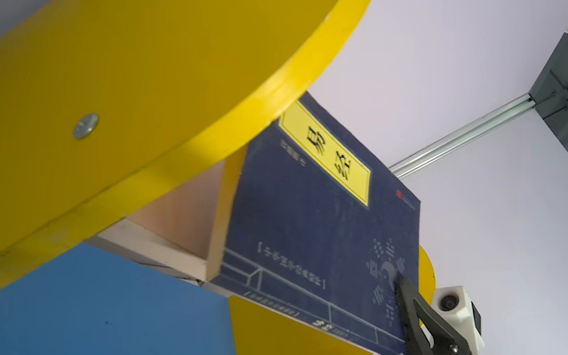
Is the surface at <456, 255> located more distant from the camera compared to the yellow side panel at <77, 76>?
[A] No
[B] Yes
[B]
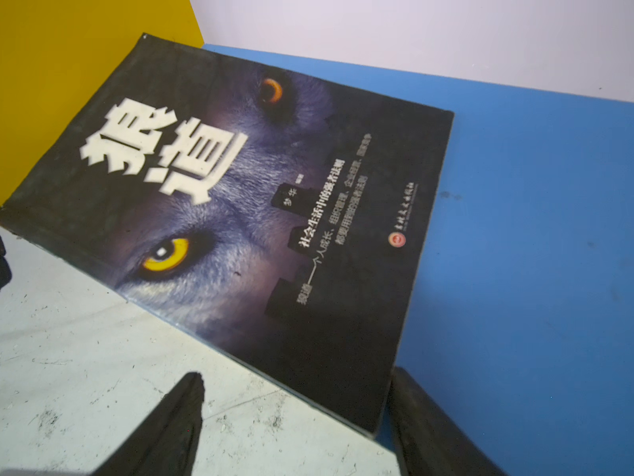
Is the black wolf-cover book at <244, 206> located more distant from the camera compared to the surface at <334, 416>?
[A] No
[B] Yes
[B]
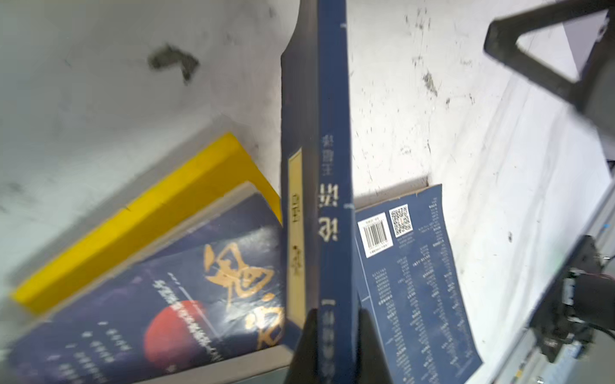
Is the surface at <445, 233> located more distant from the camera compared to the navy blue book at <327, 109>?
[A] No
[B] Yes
[B]
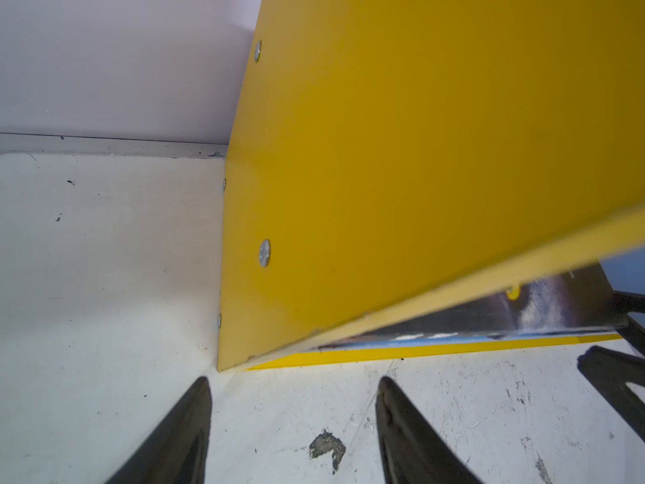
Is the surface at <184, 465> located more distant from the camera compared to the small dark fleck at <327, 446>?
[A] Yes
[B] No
[B]
